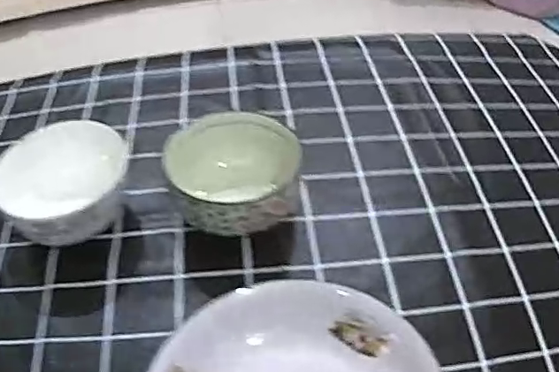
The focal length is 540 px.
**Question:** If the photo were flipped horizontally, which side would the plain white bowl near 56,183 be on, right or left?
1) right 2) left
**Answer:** 1

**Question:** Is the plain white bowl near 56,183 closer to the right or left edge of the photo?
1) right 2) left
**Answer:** 2

